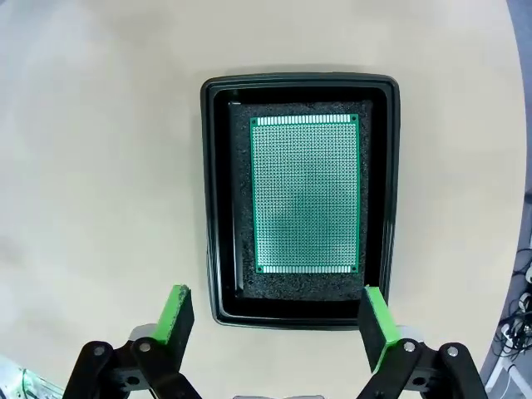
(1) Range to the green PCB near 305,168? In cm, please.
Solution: About 21.5 cm
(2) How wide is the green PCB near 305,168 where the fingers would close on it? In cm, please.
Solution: About 7.8 cm
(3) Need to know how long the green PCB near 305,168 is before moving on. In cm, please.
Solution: About 11.9 cm
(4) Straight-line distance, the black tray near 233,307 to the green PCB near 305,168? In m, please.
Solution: About 0.125 m
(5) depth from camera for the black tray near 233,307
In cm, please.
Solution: About 23.5 cm
